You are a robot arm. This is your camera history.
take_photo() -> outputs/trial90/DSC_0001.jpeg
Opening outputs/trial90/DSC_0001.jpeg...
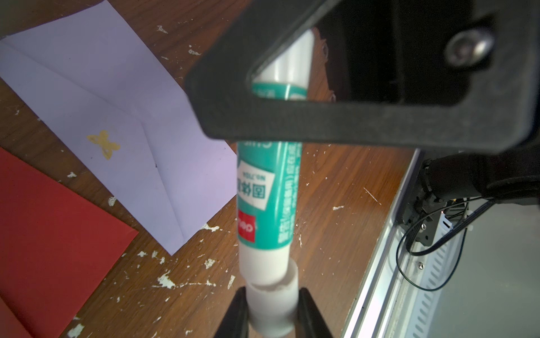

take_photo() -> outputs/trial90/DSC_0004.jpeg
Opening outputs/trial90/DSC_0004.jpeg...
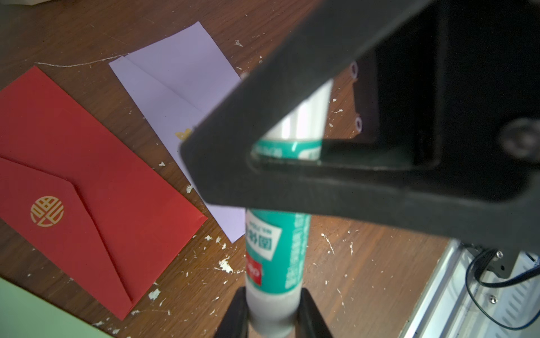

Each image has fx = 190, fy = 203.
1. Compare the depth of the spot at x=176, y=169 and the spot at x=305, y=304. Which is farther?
the spot at x=176, y=169
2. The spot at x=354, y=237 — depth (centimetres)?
22.8 centimeters
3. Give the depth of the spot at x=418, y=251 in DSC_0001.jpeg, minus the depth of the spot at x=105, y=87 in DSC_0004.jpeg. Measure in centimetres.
9.8 centimeters
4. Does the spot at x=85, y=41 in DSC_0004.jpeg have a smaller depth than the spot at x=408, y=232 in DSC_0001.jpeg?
yes
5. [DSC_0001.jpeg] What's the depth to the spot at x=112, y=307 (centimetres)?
15.8 centimeters
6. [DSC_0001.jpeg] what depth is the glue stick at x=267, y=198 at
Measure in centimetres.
6.1 centimeters
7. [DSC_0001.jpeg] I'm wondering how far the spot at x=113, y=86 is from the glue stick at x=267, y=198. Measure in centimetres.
21.1 centimeters
